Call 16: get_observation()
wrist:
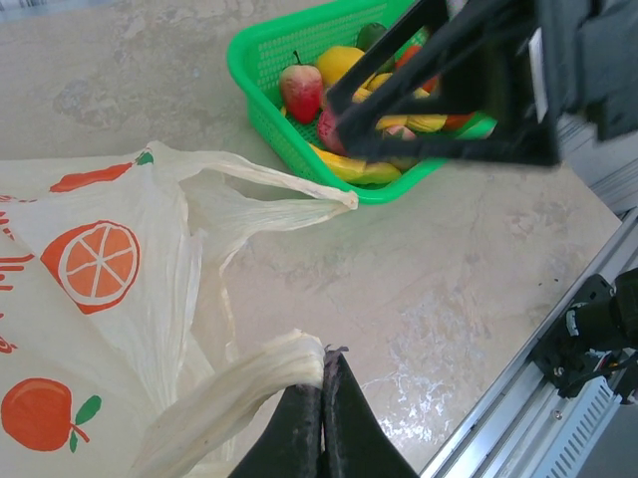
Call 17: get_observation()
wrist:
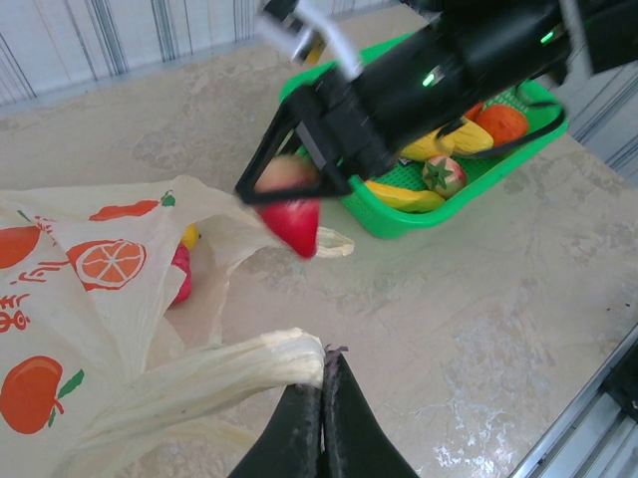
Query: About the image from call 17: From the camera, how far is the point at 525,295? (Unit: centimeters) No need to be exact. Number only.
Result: 50
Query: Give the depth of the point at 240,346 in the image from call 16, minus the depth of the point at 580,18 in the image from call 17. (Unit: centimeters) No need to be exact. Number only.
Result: 21
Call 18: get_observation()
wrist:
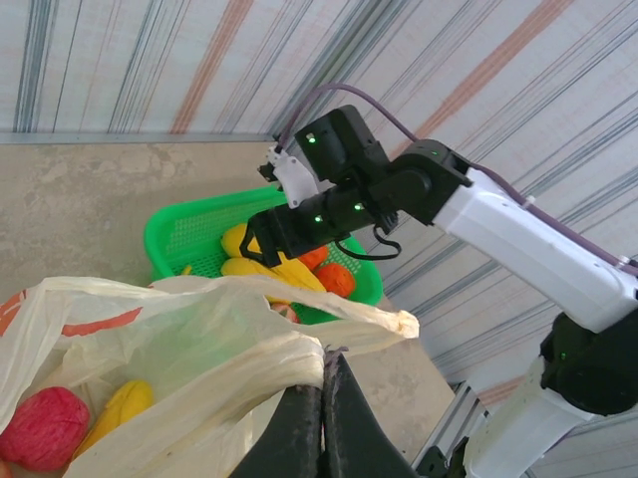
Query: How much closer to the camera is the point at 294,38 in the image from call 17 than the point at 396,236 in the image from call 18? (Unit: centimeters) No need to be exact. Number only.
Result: 65
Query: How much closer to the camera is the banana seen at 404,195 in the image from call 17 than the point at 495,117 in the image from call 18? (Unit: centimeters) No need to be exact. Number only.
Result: 21
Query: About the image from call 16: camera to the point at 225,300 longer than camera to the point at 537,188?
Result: no
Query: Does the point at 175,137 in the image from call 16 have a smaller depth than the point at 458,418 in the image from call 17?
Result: no
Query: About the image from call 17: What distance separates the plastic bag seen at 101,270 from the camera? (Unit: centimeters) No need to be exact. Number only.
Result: 24
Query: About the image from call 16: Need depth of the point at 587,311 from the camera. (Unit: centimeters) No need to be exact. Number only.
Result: 50
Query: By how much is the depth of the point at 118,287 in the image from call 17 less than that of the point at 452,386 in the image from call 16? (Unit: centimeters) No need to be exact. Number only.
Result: 20
